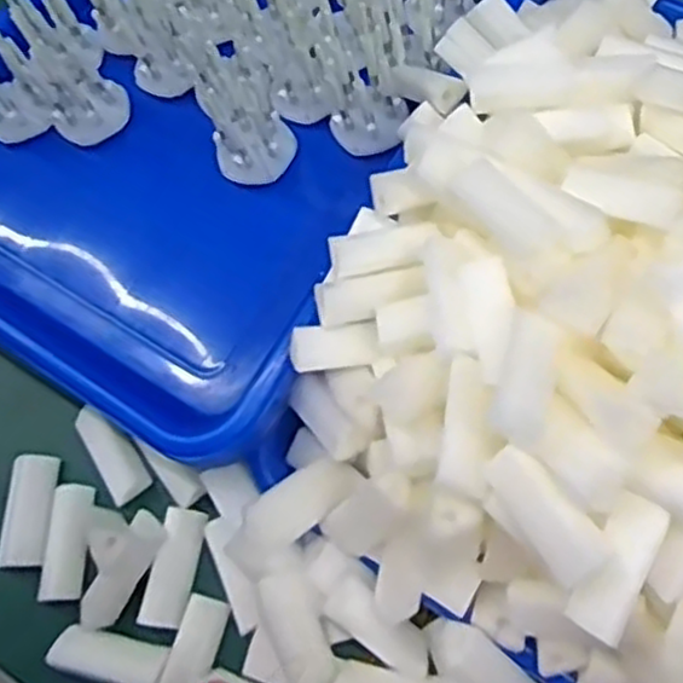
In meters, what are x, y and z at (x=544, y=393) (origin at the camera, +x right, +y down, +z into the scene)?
(0.068, 0.015, 0.273)

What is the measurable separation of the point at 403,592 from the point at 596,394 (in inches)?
4.53

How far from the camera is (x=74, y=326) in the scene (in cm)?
39.7

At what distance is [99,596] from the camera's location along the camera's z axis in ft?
1.240

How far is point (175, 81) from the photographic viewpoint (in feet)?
1.382

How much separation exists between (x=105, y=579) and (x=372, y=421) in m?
0.140

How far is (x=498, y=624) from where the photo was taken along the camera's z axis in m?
0.326

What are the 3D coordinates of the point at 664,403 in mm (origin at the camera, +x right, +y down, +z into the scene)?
(104, 17, 263)

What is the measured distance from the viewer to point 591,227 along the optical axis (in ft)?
0.950

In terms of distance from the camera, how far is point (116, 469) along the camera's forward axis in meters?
0.399

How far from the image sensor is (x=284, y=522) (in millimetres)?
332

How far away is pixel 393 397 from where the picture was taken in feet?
1.041

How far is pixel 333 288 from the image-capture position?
1.090ft

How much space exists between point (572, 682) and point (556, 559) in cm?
7.5

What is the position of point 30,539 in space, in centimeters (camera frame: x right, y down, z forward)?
(-13.3, 8.0, 39.1)

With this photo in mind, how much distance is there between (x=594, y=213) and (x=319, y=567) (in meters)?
0.173

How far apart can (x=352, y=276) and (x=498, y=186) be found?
7.0 cm
